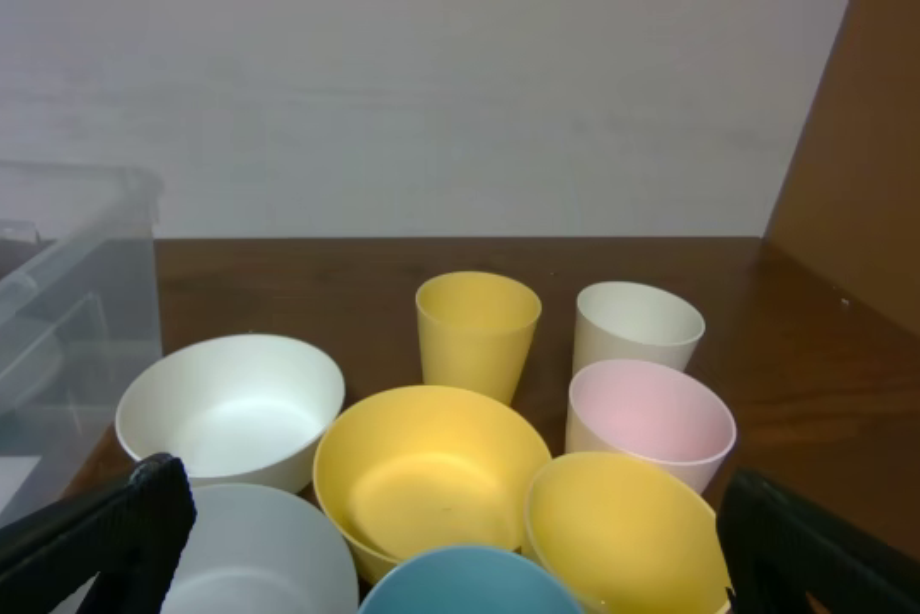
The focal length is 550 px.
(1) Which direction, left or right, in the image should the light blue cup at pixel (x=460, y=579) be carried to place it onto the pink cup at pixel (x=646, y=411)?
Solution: right
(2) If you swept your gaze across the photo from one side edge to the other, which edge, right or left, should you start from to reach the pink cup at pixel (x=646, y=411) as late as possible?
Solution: left
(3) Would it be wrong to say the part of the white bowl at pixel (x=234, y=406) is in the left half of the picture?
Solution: no
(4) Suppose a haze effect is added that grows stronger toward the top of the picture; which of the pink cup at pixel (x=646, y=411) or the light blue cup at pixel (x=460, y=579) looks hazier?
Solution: the pink cup
